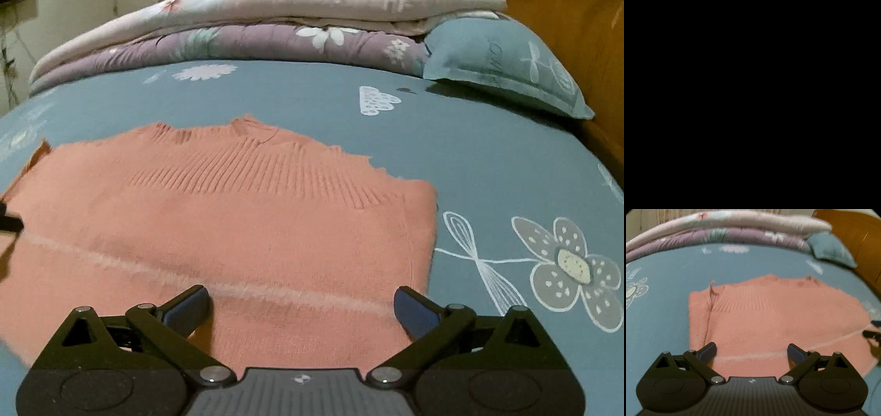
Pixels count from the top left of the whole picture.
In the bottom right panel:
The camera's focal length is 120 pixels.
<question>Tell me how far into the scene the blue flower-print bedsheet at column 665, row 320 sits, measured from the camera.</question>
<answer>17.8 centimetres</answer>
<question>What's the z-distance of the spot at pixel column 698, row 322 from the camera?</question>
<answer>16.6 centimetres</answer>
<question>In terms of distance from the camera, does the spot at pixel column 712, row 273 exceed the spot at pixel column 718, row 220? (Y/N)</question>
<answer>N</answer>
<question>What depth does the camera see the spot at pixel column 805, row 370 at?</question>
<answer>6.9 centimetres</answer>
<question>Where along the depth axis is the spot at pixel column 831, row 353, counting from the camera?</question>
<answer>16.5 centimetres</answer>
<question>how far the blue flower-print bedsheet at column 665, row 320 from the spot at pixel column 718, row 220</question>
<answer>62.3 centimetres</answer>
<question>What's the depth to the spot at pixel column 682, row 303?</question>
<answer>21.2 centimetres</answer>
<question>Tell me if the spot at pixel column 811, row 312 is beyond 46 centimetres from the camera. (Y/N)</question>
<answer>N</answer>
